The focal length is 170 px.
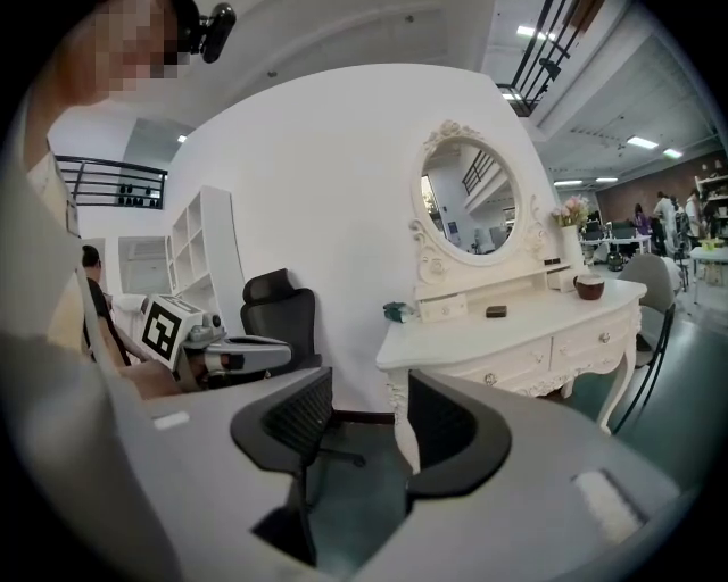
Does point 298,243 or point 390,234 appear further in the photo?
point 298,243

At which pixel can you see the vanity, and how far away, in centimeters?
(512, 335), 35.2 centimeters

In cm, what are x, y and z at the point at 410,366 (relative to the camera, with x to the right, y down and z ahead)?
(10.9, 20.3, 40.6)

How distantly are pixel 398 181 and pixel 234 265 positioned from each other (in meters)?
1.213

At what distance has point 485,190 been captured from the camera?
665 mm

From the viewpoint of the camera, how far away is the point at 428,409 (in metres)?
0.084

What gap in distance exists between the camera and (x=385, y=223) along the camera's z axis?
31.91 inches

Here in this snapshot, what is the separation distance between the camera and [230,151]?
1012 mm

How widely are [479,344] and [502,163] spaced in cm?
85.5

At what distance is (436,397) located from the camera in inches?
3.06

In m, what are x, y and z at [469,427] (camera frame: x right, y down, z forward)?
(0.041, 0.057, 0.052)

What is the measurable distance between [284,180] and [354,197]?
0.508 metres

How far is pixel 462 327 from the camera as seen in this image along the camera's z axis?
1.600 ft

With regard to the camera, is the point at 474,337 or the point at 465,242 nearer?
the point at 474,337

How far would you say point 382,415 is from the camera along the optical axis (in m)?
0.972

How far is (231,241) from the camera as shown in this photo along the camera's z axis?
3.453 ft

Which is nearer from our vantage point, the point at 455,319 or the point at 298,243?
the point at 455,319

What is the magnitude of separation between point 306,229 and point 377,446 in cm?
140.4
